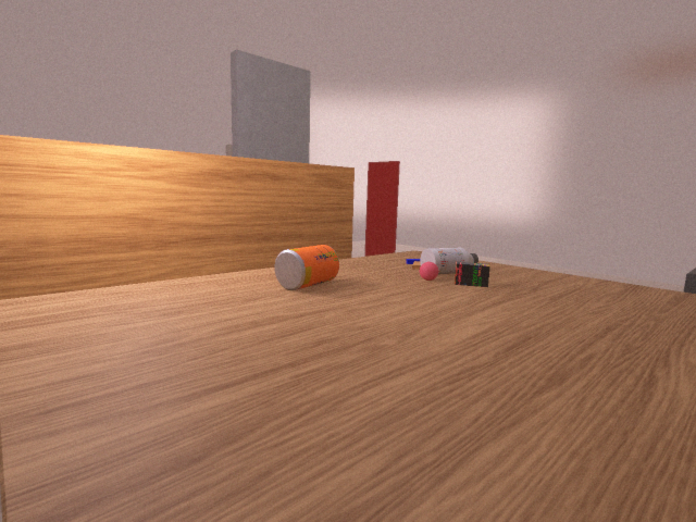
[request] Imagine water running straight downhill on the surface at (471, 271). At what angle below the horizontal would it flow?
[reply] 89°
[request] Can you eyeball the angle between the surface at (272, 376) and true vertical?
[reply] 90°
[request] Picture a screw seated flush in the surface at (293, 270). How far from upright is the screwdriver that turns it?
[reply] 90°
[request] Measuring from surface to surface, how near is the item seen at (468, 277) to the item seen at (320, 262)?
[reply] 9 inches
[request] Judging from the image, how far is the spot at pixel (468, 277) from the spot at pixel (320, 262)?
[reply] 12 inches
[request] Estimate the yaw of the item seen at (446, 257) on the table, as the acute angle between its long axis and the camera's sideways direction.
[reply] 23°
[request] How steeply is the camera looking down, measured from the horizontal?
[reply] 10°
